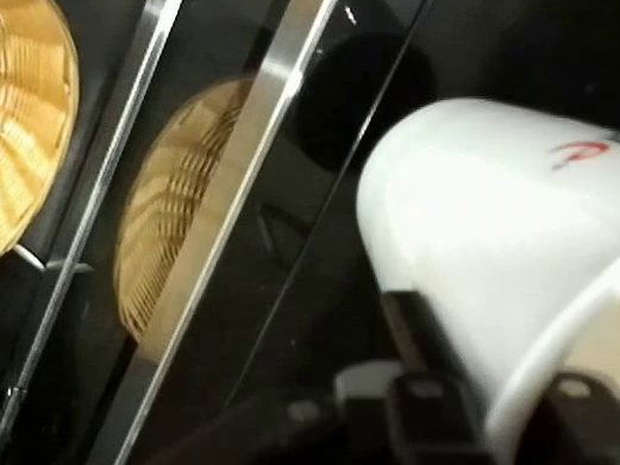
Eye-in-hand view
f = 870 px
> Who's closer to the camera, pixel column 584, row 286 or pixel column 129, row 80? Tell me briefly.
Closer: pixel column 584, row 286
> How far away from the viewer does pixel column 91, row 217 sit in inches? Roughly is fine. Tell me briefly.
22 inches or so.
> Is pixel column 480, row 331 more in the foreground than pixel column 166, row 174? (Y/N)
Y.
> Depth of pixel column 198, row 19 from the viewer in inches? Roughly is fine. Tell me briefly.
It's about 20 inches away.
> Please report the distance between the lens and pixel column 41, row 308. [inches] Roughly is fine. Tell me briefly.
It's about 23 inches away.
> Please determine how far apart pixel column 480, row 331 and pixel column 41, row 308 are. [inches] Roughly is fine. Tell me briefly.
Roughly 20 inches in a straight line.
